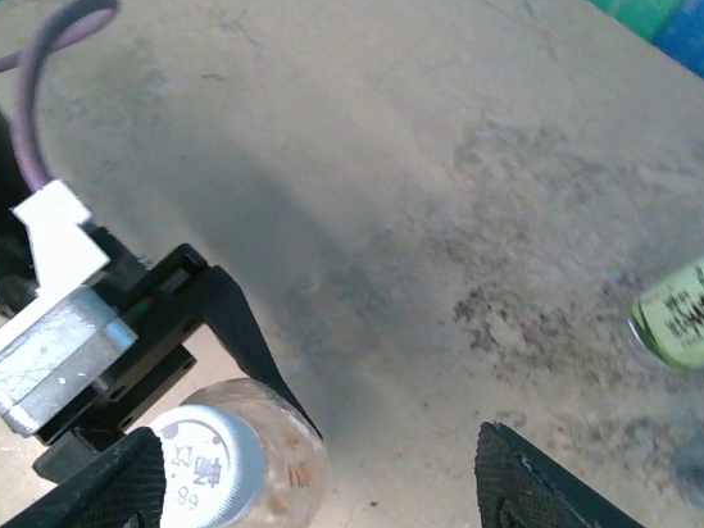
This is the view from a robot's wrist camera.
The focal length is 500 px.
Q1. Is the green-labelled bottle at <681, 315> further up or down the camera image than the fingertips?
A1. up

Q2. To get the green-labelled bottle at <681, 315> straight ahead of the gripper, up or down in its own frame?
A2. down

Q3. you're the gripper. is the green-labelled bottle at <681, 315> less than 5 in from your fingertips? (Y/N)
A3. N

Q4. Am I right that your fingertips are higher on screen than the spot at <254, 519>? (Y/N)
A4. Y

